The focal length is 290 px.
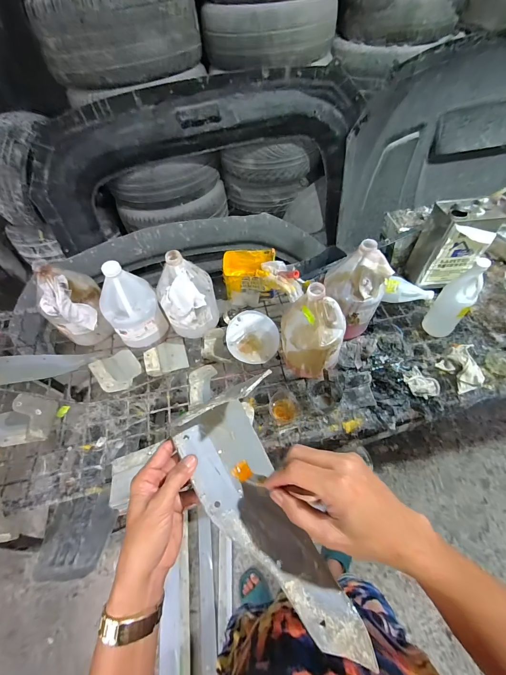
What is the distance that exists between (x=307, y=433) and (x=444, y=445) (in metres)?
1.10

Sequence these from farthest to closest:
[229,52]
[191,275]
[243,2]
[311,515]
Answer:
[229,52] > [243,2] > [191,275] > [311,515]

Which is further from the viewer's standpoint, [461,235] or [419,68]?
[419,68]

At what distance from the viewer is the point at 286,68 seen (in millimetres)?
1294

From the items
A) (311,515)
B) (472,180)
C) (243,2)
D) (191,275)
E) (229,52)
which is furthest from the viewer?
(472,180)

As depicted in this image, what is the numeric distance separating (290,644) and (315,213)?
1.97 metres

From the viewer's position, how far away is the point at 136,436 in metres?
0.81

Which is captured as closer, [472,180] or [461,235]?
[461,235]

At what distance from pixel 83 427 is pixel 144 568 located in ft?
2.12

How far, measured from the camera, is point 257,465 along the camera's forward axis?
352 mm

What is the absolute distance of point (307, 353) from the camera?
0.72 metres

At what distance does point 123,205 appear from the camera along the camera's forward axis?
1.72 meters

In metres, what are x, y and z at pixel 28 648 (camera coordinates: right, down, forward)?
(-0.890, 1.231, 1.163)

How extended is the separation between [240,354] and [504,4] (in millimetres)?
1828

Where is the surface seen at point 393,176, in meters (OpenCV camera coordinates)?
(0.771, -0.880, 1.607)

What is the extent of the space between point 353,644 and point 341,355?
2.176ft

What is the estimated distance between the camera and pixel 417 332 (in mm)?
927

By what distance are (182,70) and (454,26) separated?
4.340 ft

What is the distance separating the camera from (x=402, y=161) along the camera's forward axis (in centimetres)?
156.4

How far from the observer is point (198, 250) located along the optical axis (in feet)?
5.30

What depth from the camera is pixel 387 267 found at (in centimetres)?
66.4

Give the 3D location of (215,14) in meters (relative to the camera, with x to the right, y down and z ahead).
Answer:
(-0.163, -1.412, 1.282)

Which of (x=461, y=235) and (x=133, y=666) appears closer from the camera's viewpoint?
(x=133, y=666)
